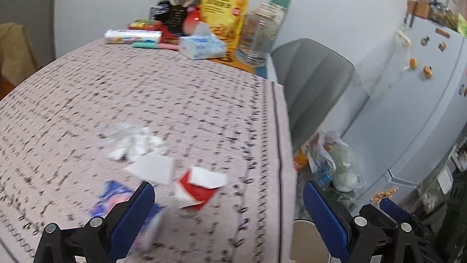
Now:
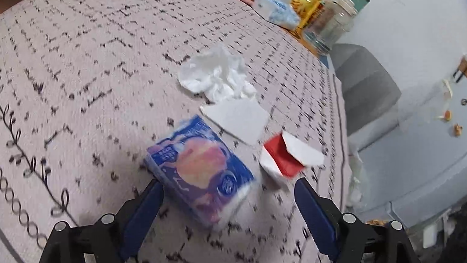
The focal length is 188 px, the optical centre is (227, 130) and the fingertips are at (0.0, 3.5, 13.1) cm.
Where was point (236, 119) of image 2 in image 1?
[149, 169]
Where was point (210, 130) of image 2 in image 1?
[122, 186]
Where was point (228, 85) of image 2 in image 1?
[138, 147]
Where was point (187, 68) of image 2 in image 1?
[109, 144]
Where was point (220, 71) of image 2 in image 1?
[129, 139]
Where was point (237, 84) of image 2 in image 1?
[144, 144]
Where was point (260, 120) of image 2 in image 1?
[167, 165]
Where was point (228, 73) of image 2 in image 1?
[134, 139]
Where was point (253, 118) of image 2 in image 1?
[160, 165]
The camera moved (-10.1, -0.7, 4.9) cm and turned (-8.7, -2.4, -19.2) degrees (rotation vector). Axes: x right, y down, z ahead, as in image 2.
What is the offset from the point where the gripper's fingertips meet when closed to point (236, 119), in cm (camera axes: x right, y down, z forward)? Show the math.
Match in image 1: (149, 169)
Lens distortion: too large to triangulate
Depth by eye ≈ 17.0 cm
Right of the camera = (x - centre x) × depth / focal length = (236 - 227) × 17.0 / 188 = 0.8 cm
Down from the camera = (y - centre y) × depth / focal length = (119 - 130) × 17.0 / 188 = -1.0 cm
Offset = (right, down, depth) - fingertips = (0.8, -1.0, 17.0) - (0.0, 3.5, 13.1) = (0.8, -4.5, 3.9) cm
Is that point where the fingertips would close? no
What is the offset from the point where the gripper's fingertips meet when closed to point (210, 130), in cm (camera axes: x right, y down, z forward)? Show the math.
Match in image 1: (122, 186)
Lens distortion: too large to triangulate
Depth by eye ≈ 14.0 cm
Right of the camera = (x - centre x) × depth / focal length = (210 - 227) × 14.0 / 188 = -1.3 cm
Down from the camera = (y - centre y) × depth / focal length = (130 - 130) × 14.0 / 188 = 0.0 cm
Offset = (right, down, depth) - fingertips = (-1.3, 0.0, 14.0) - (0.0, 3.5, 13.1) = (-1.3, -3.5, 0.9) cm
Is that point where the fingertips would close? no
